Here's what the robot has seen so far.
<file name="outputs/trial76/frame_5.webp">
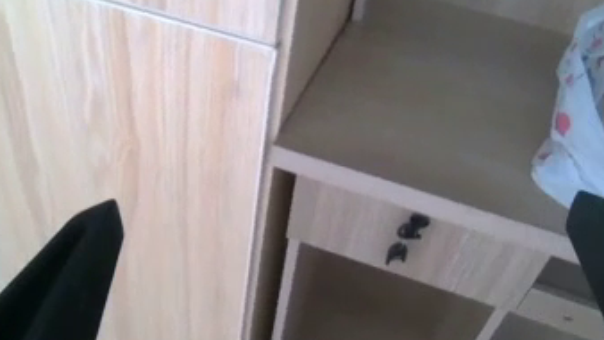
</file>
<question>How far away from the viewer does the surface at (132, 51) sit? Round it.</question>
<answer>58 centimeters</answer>
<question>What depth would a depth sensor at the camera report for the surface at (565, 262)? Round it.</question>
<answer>63 centimeters</answer>
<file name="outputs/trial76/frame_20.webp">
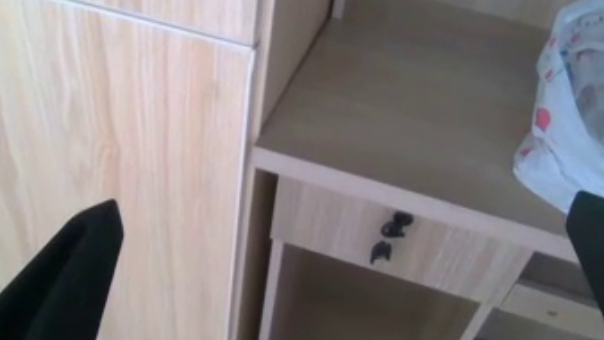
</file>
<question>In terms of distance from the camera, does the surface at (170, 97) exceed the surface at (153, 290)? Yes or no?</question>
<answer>no</answer>
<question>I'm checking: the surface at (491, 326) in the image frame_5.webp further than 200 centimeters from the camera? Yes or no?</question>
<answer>no</answer>
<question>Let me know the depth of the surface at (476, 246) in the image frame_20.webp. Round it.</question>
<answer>61 centimeters</answer>
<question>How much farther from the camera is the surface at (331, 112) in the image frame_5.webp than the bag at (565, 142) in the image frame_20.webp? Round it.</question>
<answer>9 centimeters</answer>
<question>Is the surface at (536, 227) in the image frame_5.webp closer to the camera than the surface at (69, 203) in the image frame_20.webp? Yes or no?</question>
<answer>yes</answer>
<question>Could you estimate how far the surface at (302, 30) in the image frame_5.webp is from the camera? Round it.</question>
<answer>58 centimeters</answer>
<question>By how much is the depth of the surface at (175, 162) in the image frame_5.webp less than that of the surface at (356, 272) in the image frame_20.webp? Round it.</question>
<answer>51 centimeters</answer>
